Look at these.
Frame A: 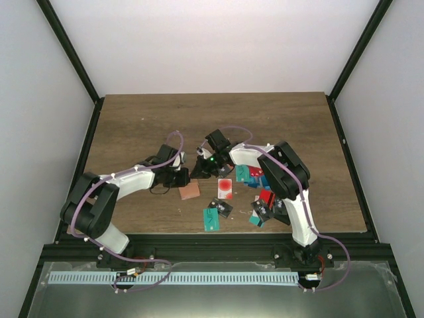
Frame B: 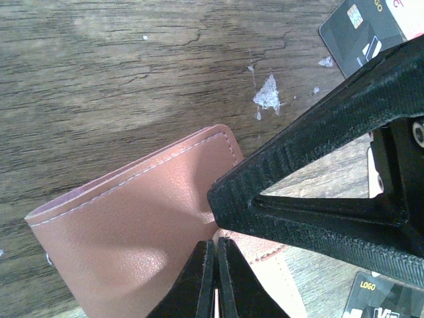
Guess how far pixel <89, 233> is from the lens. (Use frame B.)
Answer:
81 millimetres
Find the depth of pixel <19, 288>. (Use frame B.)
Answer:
89 millimetres
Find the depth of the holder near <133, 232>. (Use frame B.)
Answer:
86 millimetres
